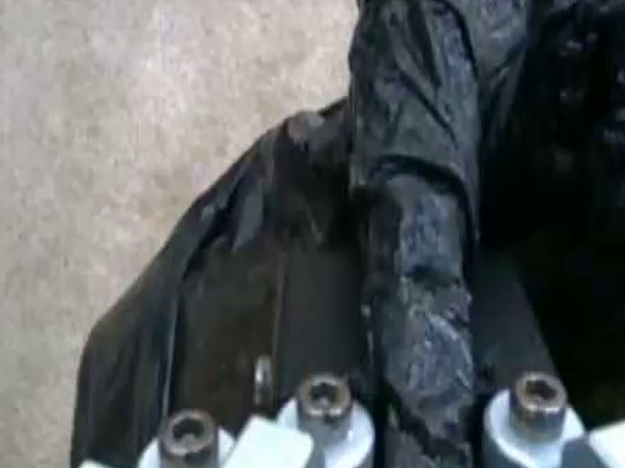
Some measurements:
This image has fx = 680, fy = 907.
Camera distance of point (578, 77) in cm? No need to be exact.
18 centimeters.
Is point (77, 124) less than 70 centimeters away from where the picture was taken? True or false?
True.
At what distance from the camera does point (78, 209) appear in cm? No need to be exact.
50 centimeters.
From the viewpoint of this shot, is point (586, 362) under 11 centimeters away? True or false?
False.
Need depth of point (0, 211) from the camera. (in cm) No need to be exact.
47 centimeters.
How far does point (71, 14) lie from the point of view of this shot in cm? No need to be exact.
58 centimeters.
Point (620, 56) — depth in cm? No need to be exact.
18 centimeters.
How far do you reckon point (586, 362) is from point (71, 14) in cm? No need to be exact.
49 centimeters.
